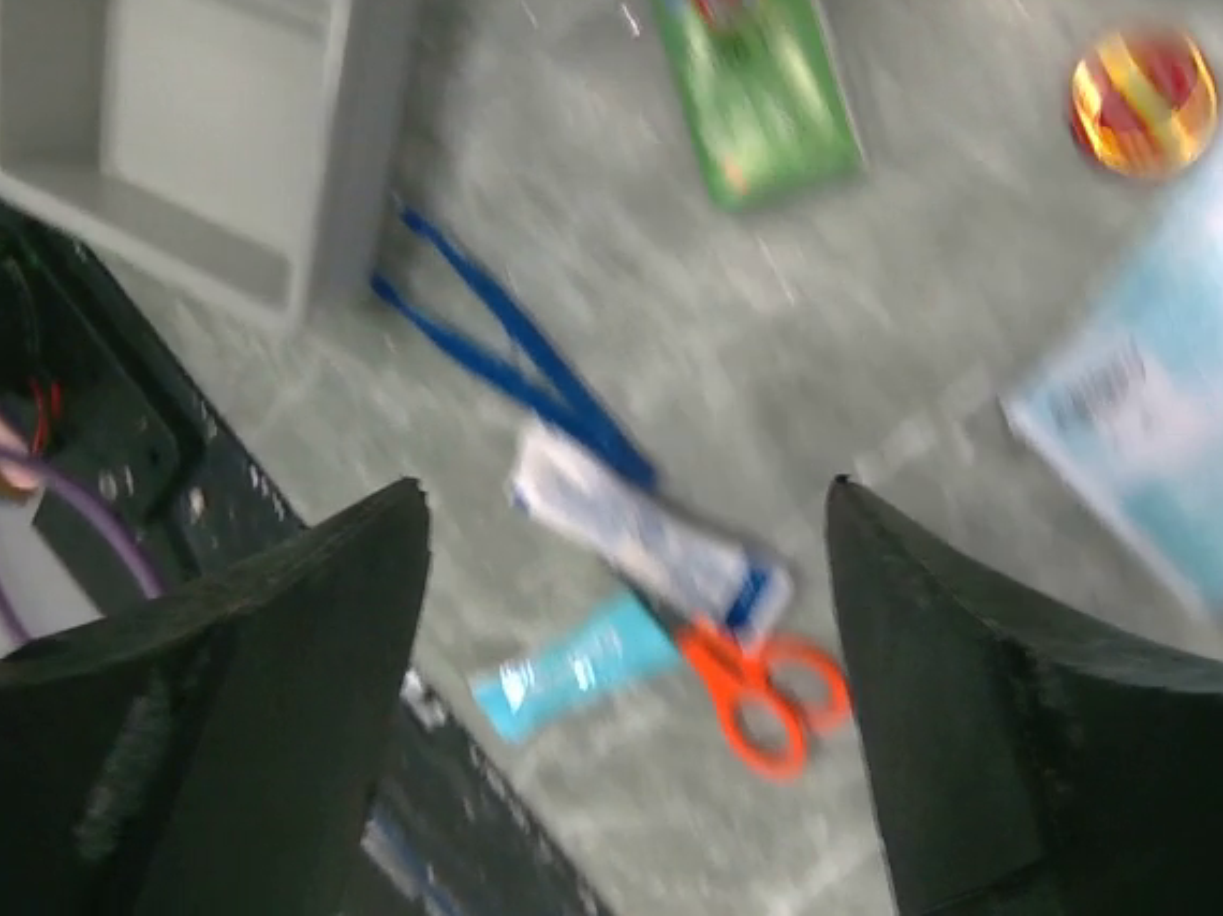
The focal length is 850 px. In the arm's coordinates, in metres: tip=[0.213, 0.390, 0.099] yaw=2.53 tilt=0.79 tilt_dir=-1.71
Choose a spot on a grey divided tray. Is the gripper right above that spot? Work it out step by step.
Grey divided tray: pixel (198, 46)
Going straight down, the gripper lands at: (765, 415)
Offset right in the picture ≈ -0.191 m
Offset up in the picture ≈ 0.108 m
Picture right, in the arm's axes = (cos(yaw), sin(yaw)) = (cos(2.53), sin(2.53)) = (-0.819, 0.574)
Picture up, in the arm's axes = (-sin(yaw), cos(yaw)) = (-0.574, -0.819)
Move = offset right × picture right + offset up × picture up = -0.191 × (-0.819, 0.574) + 0.108 × (-0.574, -0.819) = (0.094, -0.198) m
Target = tip + move = (0.213, 0.390) + (0.094, -0.198) = (0.307, 0.192) m
Length of the move = √(0.094² + (-0.198)²) = 0.219 m
Lined up (within 0.02 m)? 0.219 ≥ 0.02, so no
